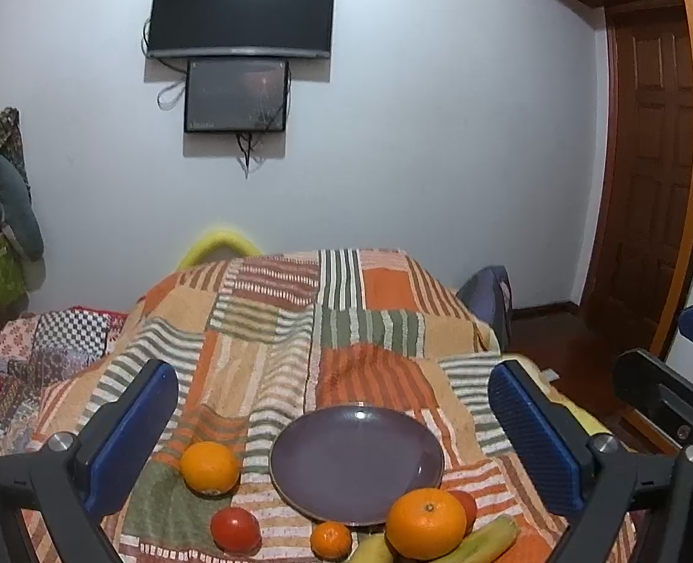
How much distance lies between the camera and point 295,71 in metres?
1.300

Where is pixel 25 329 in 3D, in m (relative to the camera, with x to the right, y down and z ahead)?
(-0.892, 0.155, 0.752)

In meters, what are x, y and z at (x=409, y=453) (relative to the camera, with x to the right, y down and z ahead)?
(0.075, 0.205, 0.405)

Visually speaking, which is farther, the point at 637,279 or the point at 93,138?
the point at 637,279

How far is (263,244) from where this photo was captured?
1.527 metres

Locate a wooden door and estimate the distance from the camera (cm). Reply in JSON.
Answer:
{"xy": [648, 168], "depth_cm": 147.2}

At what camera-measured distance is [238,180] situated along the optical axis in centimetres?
140.3

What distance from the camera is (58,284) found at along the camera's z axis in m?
1.322

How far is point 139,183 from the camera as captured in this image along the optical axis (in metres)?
1.293

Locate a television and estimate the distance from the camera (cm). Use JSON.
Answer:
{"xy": [240, 10], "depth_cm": 108.6}

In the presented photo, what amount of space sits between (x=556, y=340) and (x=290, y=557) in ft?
6.705

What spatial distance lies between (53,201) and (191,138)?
0.688 meters

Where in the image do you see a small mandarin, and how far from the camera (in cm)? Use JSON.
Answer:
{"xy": [331, 539], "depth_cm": 26.9}

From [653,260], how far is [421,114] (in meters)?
1.481

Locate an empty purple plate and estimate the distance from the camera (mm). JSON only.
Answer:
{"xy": [355, 461], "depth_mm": 398}

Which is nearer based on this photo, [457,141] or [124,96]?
[124,96]

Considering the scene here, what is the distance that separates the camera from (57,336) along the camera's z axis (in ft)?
2.471

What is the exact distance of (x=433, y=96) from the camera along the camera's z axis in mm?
1477

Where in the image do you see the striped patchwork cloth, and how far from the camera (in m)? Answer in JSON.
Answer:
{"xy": [334, 337], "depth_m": 0.657}

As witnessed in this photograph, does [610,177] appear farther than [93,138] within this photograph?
Yes

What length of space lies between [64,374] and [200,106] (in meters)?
1.015

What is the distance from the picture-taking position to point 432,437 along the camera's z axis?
412 mm
